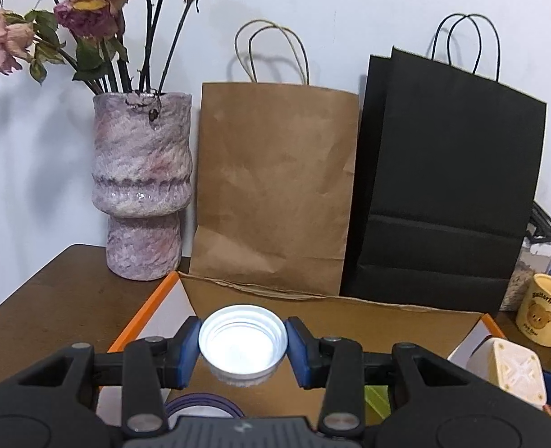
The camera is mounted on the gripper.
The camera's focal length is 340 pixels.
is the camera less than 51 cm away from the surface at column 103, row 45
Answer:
Yes.
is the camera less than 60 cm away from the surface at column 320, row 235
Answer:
Yes.
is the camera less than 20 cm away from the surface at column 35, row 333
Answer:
No.
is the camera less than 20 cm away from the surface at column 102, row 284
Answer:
No.
